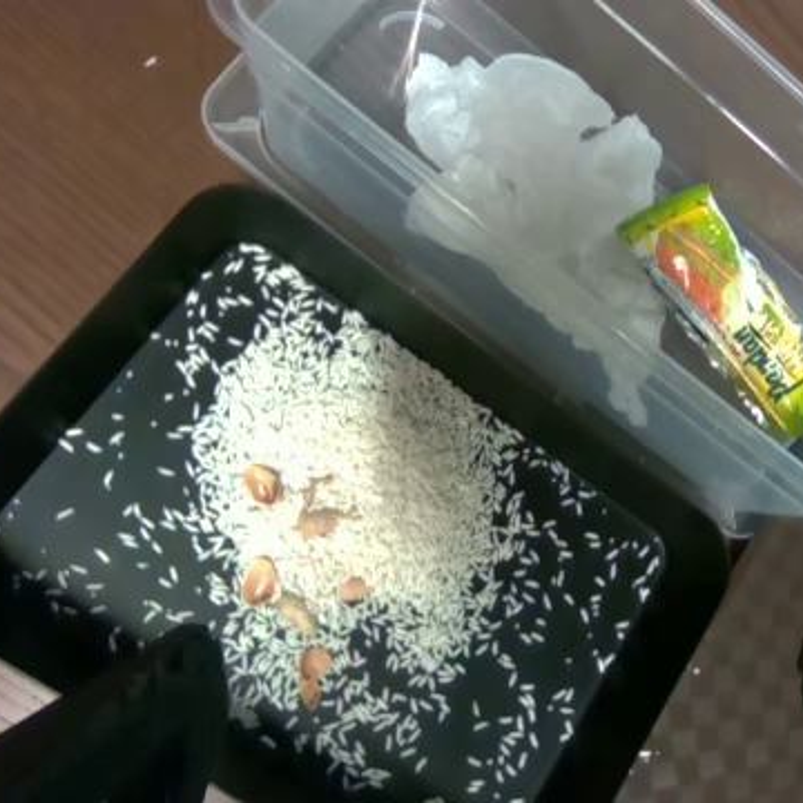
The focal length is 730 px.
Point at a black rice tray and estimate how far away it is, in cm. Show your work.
Pixel: (507, 627)
Edges: (44, 368), (632, 756)
Apparent size = √((632 - 44)² + (756 - 368)²) = 704 px
Real size ≈ 28.5 cm
Distance from the camera = focal length · real size / apparent size = 730 · 28.5 / 704 = 29.6 cm
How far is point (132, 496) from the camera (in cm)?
28.8
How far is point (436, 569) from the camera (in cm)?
31.8
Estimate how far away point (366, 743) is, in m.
0.30
